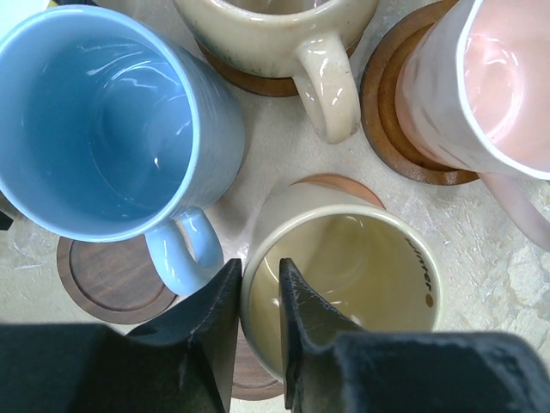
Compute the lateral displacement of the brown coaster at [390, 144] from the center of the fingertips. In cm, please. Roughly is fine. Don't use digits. right eight centimetres
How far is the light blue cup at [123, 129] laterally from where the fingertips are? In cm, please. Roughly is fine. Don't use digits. left nine centimetres
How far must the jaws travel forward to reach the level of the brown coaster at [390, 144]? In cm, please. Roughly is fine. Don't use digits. nine centimetres
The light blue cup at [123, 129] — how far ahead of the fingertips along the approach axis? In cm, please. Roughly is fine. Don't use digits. ten centimetres
